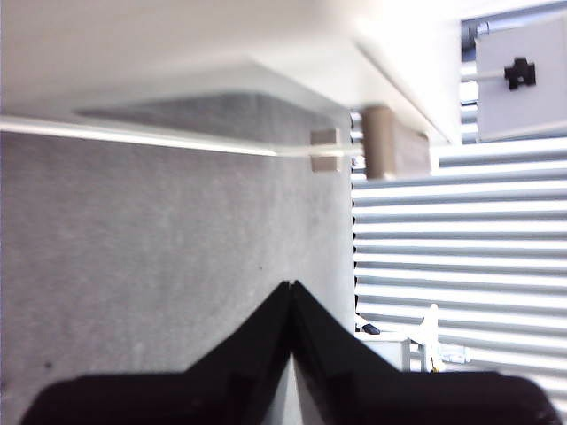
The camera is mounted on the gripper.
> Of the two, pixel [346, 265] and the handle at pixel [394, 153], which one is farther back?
Pixel [346, 265].
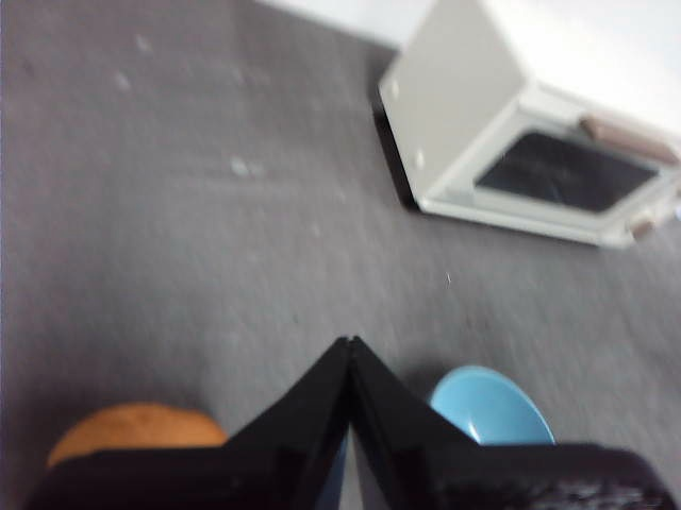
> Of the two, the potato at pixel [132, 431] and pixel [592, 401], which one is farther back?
Pixel [592, 401].
